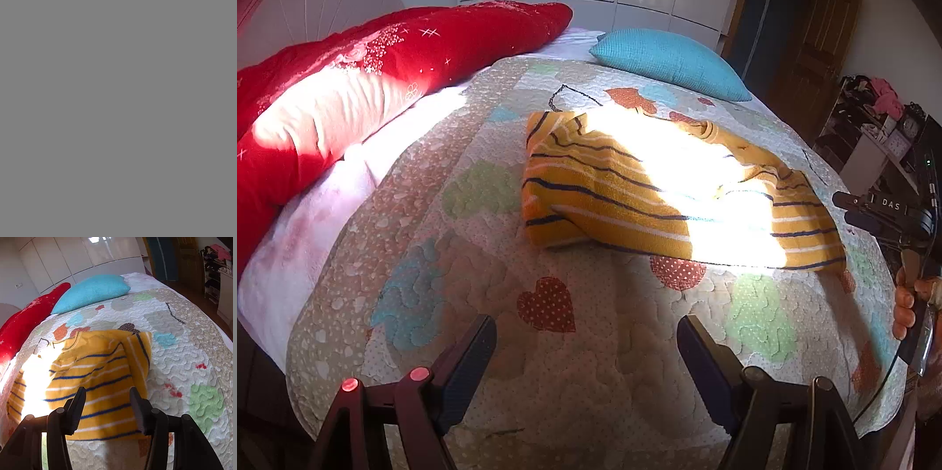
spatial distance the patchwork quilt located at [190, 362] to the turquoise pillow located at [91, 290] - 48.9 cm
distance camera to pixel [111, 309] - 40.2 cm
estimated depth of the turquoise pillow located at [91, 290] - 45.5 cm
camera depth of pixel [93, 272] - 150.9 cm
